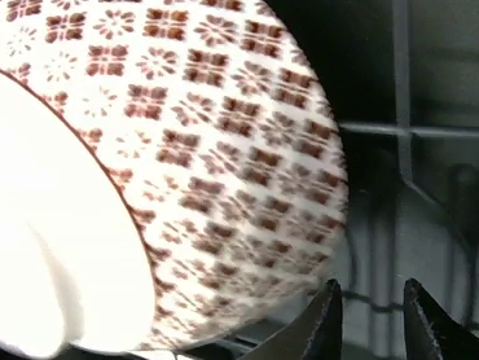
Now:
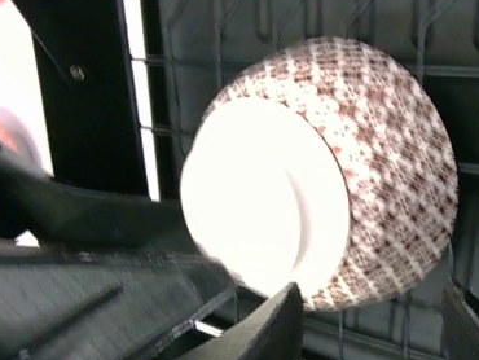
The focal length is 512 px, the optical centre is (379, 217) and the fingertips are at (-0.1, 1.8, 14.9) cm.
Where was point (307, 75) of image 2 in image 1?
[35, 5]
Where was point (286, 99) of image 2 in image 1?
out of view
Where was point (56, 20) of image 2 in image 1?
out of view
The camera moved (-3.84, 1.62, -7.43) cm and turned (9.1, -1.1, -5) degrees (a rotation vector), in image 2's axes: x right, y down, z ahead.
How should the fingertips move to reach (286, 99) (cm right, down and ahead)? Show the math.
In image 1: out of view, so can't triangulate
Depth by eye ≈ 16.8 cm
Right of the camera = (x - centre x) * depth / focal length = (286 - 379) * 16.8 / 512 = -3.1 cm
Down from the camera = (y - centre y) * depth / focal length = (99 - 217) * 16.8 / 512 = -3.9 cm
Offset = (right, down, depth) - fingertips = (-3.1, -3.9, 16.8) - (-0.1, 1.8, 14.9) = (-3.0, -5.7, 1.9) cm
Is that point where the fingertips would close? no
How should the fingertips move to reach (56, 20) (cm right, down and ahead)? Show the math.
In image 1: out of view, so can't triangulate
Depth by eye ≈ 23.2 cm
Right of the camera ≈ -14.9 cm
Down from the camera ≈ -9.1 cm
Offset = (right, down, depth) - fingertips = (-14.9, -9.1, 23.2) - (-0.1, 1.8, 14.9) = (-14.8, -10.9, 8.3) cm
Is that point where the fingertips would close? no
